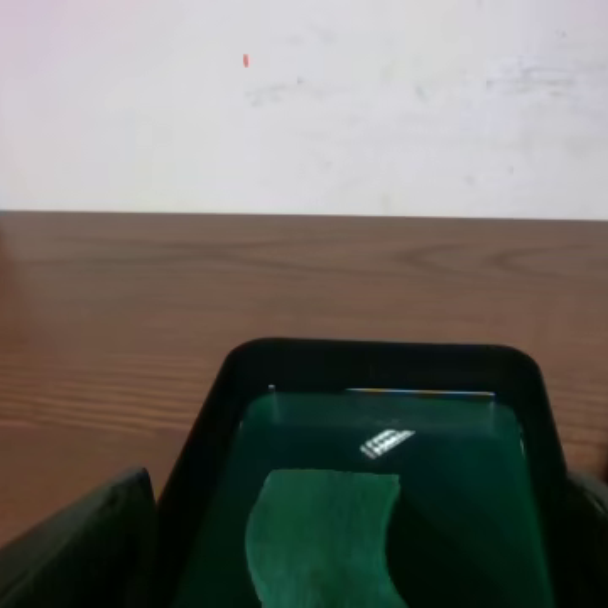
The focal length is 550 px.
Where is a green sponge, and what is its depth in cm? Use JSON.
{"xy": [323, 509], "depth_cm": 28.6}
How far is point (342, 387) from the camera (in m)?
0.360
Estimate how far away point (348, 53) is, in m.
0.510
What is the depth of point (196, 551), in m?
0.268
